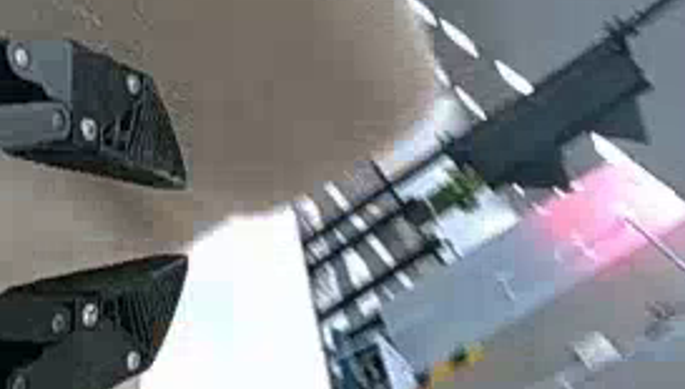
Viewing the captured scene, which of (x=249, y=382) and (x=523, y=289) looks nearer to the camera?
(x=249, y=382)

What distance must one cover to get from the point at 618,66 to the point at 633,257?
2.582 ft

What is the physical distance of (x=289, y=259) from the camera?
0.64 m

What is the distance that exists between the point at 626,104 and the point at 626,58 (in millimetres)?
168

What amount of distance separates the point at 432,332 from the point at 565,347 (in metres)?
0.59

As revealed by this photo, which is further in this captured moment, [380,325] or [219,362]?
[380,325]

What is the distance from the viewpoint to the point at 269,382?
0.43m

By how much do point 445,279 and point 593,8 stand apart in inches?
93.06

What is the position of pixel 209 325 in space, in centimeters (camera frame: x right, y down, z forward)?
(-9.9, 9.8, 41.1)

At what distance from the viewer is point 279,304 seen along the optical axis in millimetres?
538

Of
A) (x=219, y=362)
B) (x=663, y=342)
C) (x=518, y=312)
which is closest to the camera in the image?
(x=219, y=362)

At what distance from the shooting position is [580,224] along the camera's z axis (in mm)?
2499

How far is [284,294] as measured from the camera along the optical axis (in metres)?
0.56

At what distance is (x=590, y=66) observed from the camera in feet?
6.60

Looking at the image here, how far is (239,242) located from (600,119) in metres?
1.85

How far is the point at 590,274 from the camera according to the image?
7.382 feet

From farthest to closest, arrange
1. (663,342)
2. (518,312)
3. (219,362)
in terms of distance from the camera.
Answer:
1. (518,312)
2. (663,342)
3. (219,362)

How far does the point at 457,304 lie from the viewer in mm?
2418

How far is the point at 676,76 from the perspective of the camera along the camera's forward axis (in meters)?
3.53

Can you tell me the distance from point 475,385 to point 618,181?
121.9 cm

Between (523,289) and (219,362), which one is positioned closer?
(219,362)

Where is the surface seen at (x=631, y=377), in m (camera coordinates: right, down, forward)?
(1.031, 0.655, 1.857)

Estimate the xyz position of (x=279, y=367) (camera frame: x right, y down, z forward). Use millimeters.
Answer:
(-53, 147, 458)
